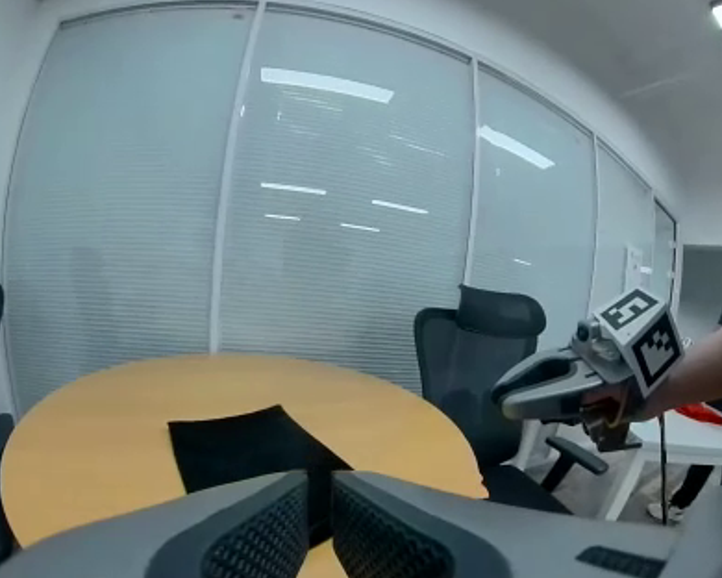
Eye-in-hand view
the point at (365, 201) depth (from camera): 116.0 centimetres
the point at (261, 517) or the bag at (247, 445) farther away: the bag at (247, 445)
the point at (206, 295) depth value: 97.5 centimetres
